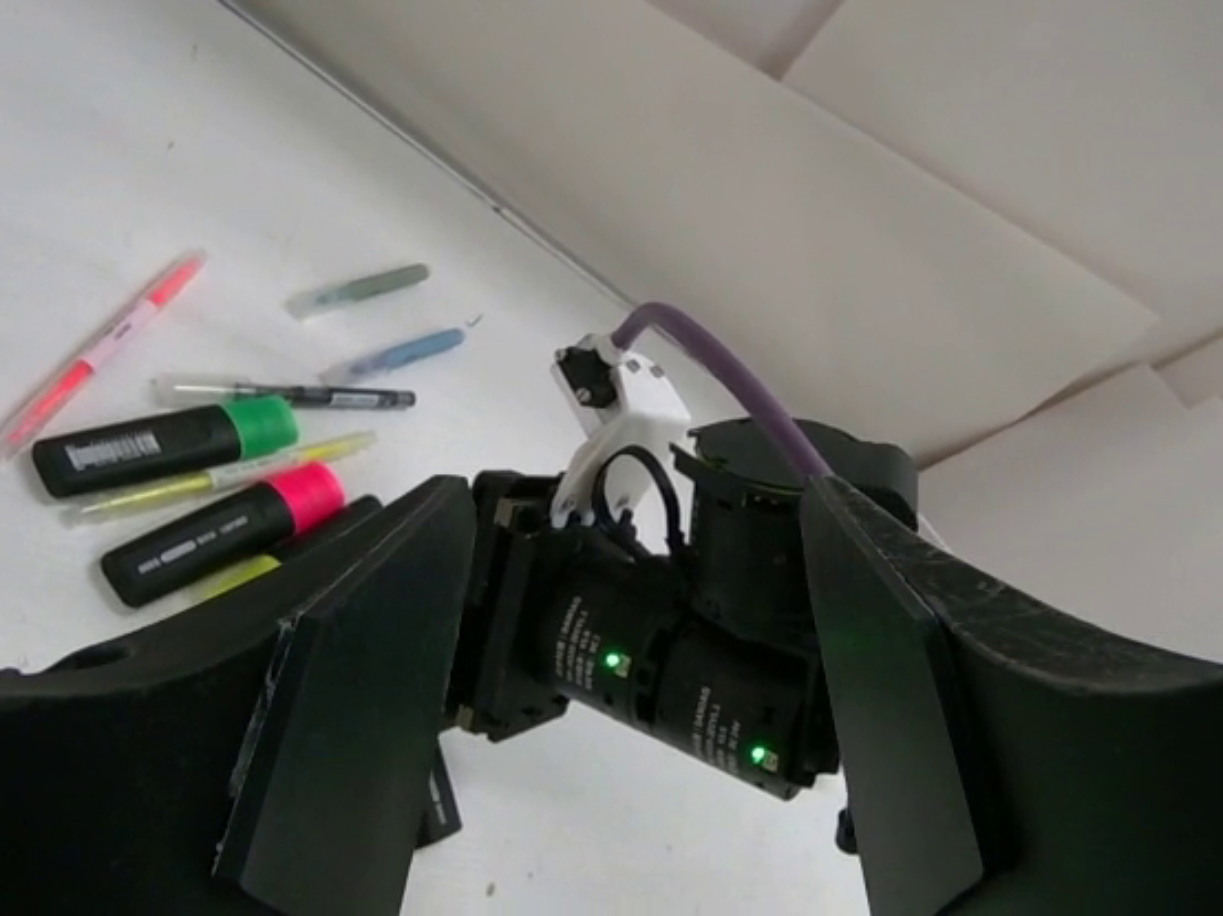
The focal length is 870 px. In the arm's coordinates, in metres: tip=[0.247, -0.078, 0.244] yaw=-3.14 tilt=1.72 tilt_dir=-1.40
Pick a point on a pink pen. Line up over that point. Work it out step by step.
Pink pen: pixel (16, 431)
Spot straight below the gripper: (27, 889)
Offset right in the image ≈ -0.082 m
Offset up in the image ≈ 0.130 m
Image right, in the arm's axes = (cos(yaw), sin(yaw)) = (cos(-3.14), sin(-3.14)) = (-1.000, -0.002)
Image up, in the arm's axes = (-sin(yaw), cos(yaw)) = (0.002, -1.000)
Move = offset right · image right + offset up · image up = -0.082 · (-1.000, -0.002) + 0.130 · (0.002, -1.000) = (0.082, -0.130) m
Goal = tip + move = (0.247, -0.078) + (0.082, -0.130) = (0.329, -0.208) m
Length of the move = √(0.082² + (-0.130)²) = 0.154 m
Lined up before moving (within 0.02 m)? 0.154 ≥ 0.02, so no
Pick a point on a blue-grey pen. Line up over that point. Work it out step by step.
Blue-grey pen: pixel (433, 343)
Spot straight below the gripper: (27, 889)
Offset right in the image ≈ 0.054 m
Offset up in the image ≈ 0.326 m
Image right, in the arm's axes = (cos(yaw), sin(yaw)) = (cos(-3.14), sin(-3.14)) = (-1.000, -0.002)
Image up, in the arm's axes = (-sin(yaw), cos(yaw)) = (0.002, -1.000)
Move = offset right · image right + offset up · image up = 0.054 · (-1.000, -0.002) + 0.326 · (0.002, -1.000) = (-0.053, -0.326) m
Goal = tip + move = (0.247, -0.078) + (-0.053, -0.326) = (0.194, -0.404) m
Length of the move = √((-0.053)² + (-0.326)²) = 0.330 m
Lined up before moving (within 0.02 m)? 0.330 ≥ 0.02, so no
